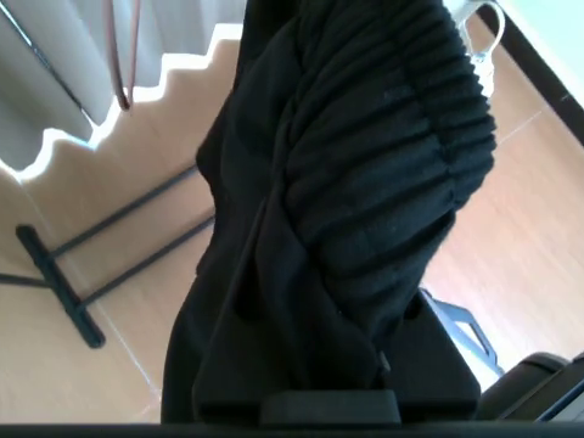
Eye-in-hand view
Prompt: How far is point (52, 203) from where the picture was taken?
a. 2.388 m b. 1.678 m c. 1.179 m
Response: c.

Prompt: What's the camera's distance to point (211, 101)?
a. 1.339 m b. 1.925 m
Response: a.

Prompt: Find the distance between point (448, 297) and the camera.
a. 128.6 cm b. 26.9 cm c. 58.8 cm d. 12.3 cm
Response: a.

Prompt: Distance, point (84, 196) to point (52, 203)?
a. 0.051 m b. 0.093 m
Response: b.

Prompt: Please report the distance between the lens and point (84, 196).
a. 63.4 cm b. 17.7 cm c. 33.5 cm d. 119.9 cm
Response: d.

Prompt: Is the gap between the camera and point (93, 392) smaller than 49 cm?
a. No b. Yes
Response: a.

